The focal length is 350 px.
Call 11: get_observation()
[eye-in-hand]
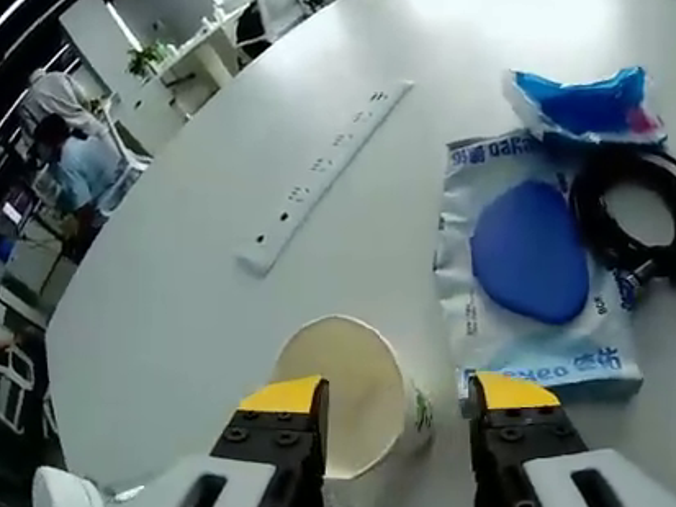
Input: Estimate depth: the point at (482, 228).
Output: 223mm or so.
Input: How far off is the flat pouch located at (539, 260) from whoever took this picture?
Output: 191mm from the camera.
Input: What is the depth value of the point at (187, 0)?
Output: I'd say 3431mm.
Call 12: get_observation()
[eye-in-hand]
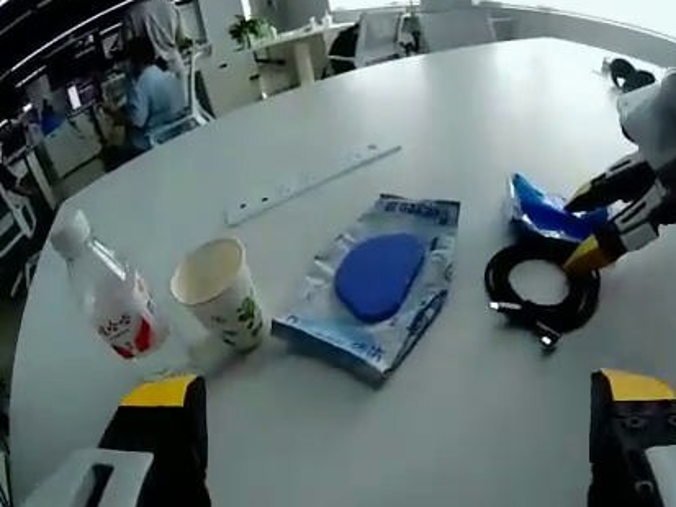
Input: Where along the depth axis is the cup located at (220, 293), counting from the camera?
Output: 244mm.
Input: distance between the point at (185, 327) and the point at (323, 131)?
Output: Straight line: 461mm.
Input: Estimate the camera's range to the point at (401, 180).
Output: About 455mm from the camera.
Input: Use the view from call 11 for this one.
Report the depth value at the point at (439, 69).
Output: About 387mm from the camera.
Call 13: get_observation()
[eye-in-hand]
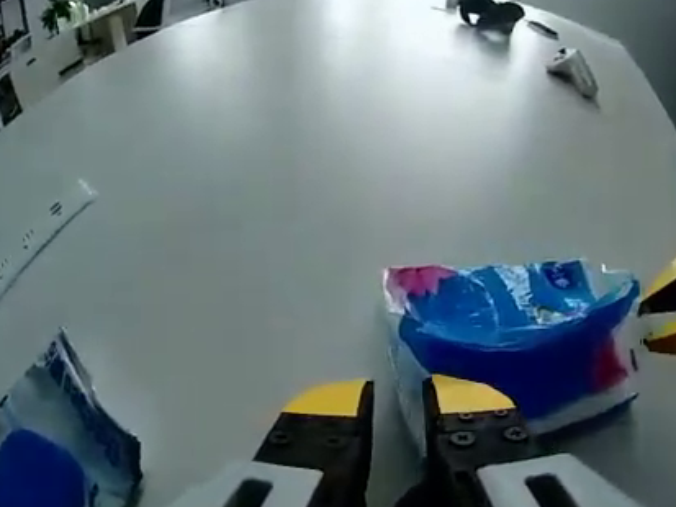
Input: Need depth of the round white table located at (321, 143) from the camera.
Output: About 288mm from the camera.
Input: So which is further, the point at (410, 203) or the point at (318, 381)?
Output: the point at (410, 203)
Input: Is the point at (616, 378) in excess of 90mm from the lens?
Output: yes
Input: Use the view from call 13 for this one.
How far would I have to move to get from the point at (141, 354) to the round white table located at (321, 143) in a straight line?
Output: It's about 217mm.
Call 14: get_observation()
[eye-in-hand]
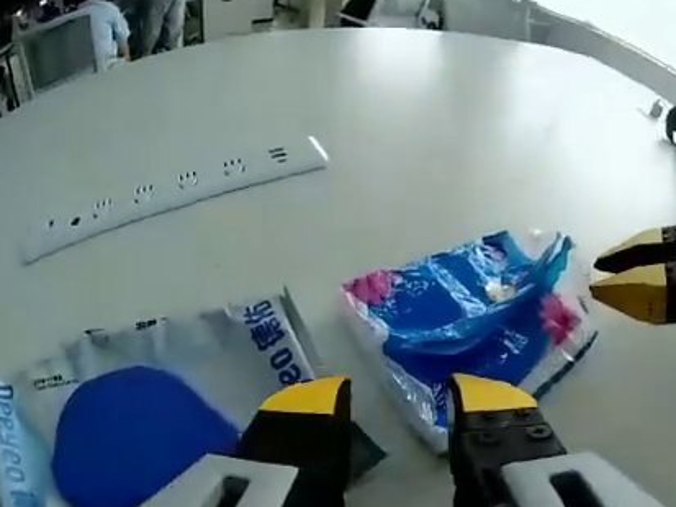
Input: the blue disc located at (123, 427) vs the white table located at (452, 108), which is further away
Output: The white table is deeper.
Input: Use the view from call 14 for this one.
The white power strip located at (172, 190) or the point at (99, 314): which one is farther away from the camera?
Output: The white power strip located at (172, 190) is further.
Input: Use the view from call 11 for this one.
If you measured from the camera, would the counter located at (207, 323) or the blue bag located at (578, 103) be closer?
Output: Closer: the blue bag
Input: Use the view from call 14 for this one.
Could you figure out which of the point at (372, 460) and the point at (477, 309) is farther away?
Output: Probably the point at (477, 309).
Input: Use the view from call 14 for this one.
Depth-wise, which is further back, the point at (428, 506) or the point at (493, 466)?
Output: The point at (428, 506) is more distant.
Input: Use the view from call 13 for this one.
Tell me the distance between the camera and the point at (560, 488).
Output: Roughly 47mm from the viewpoint.
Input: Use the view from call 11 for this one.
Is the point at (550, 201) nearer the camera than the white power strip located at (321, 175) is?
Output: yes
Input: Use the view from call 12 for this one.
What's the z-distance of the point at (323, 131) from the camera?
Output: It's 646mm away.
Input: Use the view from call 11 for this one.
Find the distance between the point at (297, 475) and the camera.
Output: The point at (297, 475) sits about 63mm away.
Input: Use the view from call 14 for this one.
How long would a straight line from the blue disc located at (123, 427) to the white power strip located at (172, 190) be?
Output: Around 195mm.
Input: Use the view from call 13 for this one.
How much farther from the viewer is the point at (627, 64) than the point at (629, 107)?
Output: Depth difference is 193mm.
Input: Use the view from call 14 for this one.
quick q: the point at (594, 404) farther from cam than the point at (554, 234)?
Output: no
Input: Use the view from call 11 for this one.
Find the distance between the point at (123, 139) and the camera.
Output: Estimated at 2251mm.
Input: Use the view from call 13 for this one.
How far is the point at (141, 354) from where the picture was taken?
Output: Roughly 171mm from the viewpoint.
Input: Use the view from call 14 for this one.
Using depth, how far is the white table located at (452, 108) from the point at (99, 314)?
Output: Straight line: 434mm.
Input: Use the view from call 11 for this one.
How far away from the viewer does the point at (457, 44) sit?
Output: Looks like 408mm.
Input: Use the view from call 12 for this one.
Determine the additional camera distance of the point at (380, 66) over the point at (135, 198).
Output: About 423mm.
